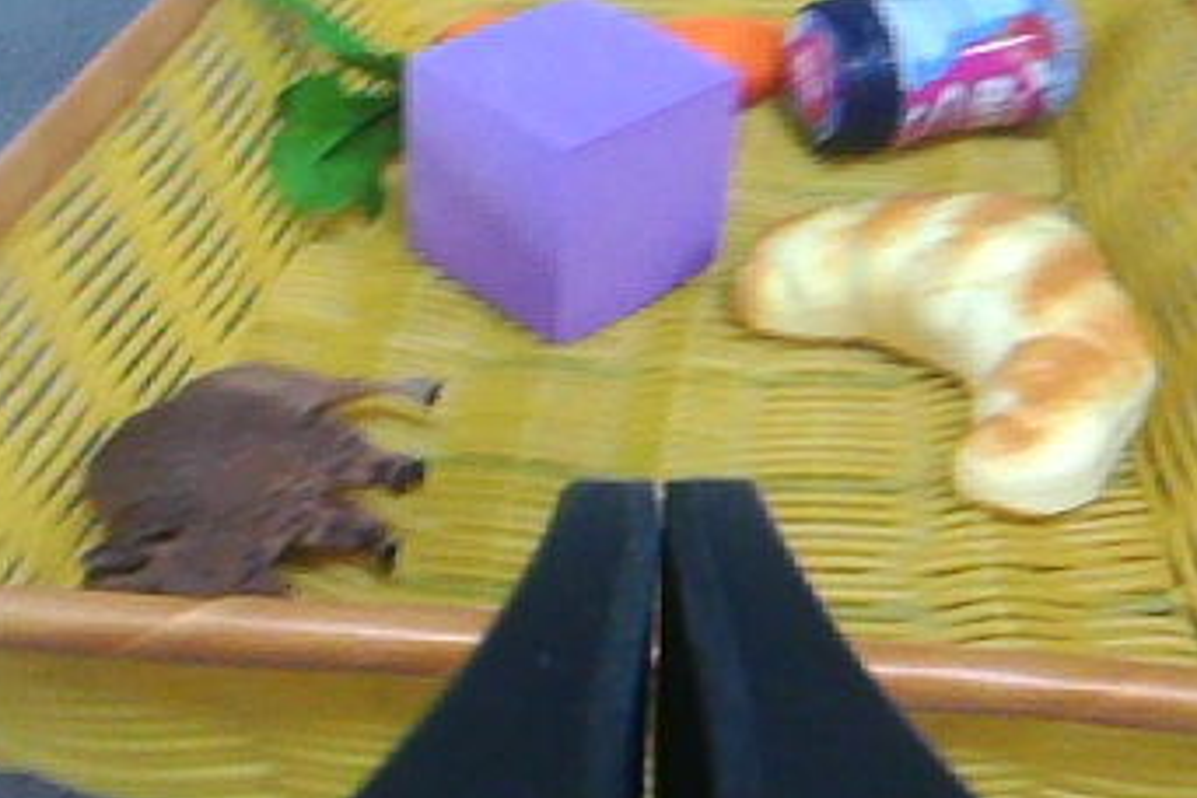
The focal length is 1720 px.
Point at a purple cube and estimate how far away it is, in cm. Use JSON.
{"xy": [568, 124], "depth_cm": 40.3}
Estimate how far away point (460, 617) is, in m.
0.232
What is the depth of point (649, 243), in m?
0.432
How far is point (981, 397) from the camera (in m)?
0.378
